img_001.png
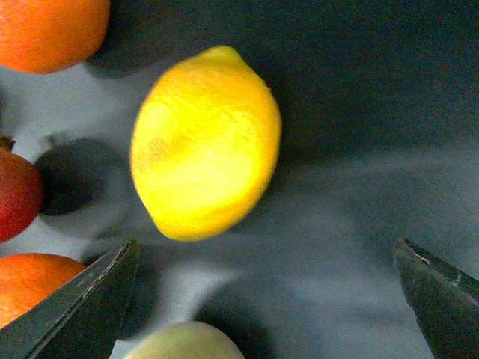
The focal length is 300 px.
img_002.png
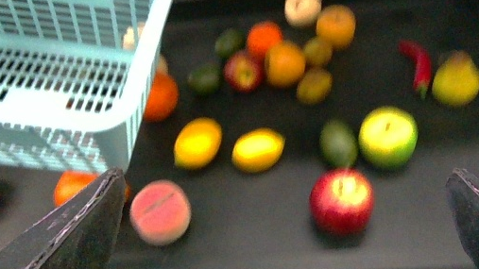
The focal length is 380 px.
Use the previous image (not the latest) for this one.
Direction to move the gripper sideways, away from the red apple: right.
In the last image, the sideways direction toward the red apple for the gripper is right.
